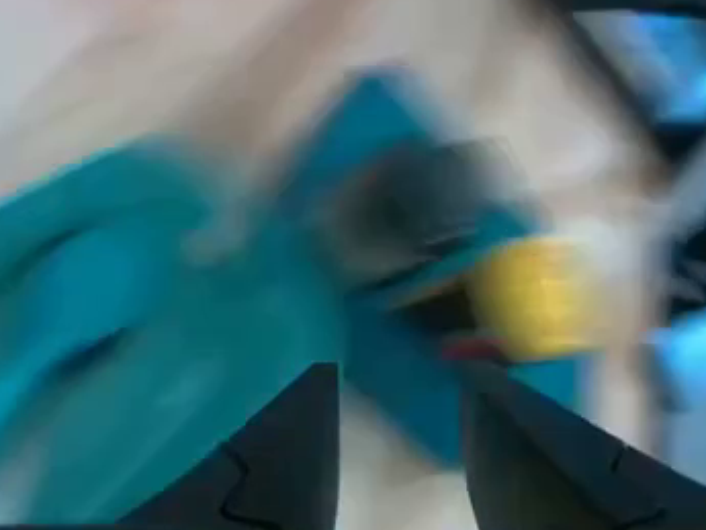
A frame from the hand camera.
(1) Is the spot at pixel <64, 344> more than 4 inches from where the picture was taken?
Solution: yep
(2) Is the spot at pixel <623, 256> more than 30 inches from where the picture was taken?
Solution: nope
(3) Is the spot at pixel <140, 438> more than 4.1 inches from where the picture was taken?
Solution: yep
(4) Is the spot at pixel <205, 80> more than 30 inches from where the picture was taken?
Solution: nope
